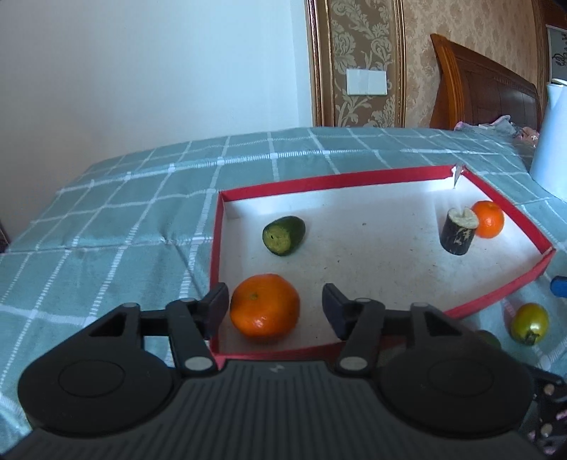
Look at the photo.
Prompt: What's the distance to point (224, 213) from the camera position?
Response: 26.8 cm.

Prompt: What's the distance to the large orange located at (264, 310) from the camera position?
Response: 14.8 cm.

Prompt: Ranking the red-walled tray located at (319, 182) and point (288, 420) by distance from the camera, which comes out farther?
Response: The red-walled tray located at (319, 182).

Prompt: Give the 3D distance separating the large orange located at (264, 310) and the small orange located at (488, 218).
Response: 23.9 cm.

